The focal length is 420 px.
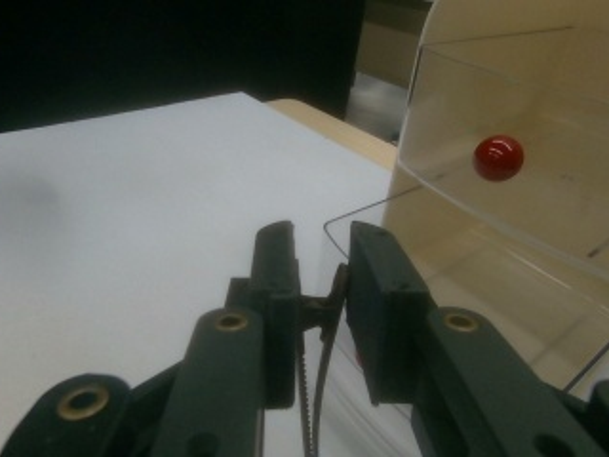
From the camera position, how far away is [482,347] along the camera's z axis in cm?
6.4

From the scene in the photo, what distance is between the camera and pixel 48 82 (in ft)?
2.253

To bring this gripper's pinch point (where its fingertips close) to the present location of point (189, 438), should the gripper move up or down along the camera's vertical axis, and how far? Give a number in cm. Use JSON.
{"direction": "down", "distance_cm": 1.8}

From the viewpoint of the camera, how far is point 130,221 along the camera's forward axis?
0.341m

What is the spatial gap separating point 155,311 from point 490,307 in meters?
0.216

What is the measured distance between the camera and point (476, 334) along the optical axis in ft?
0.220

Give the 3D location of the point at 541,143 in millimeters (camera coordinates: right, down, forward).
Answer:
(84, -30, 150)

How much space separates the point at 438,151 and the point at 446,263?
130mm

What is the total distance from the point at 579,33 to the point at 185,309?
0.985 ft

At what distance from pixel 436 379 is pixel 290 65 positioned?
1.123m

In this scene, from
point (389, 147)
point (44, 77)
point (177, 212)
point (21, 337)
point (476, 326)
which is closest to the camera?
point (476, 326)

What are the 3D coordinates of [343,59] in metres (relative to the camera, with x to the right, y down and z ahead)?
(0.115, -0.502, 1.236)

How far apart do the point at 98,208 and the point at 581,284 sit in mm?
375

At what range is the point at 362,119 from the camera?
213.5 cm

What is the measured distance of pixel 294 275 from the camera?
0.081m

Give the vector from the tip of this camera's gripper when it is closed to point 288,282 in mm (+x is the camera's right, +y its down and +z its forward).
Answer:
(-6, 4, -35)

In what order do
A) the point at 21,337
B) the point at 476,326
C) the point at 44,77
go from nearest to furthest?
the point at 476,326
the point at 21,337
the point at 44,77

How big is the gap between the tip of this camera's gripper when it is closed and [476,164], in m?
0.079

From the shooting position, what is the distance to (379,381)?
7.8 centimetres

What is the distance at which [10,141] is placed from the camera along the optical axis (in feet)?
1.399

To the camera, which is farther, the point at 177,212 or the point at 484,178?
the point at 177,212

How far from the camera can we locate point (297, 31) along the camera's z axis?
105.1 cm

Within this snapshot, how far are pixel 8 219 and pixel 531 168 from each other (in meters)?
0.372

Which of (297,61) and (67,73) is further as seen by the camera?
(297,61)

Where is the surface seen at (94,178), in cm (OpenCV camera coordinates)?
(-20.4, -4.9, 38.9)

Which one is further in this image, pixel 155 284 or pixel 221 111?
pixel 221 111

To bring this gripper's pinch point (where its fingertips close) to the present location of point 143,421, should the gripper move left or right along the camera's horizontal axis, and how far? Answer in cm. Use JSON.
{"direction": "left", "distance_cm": 2.7}
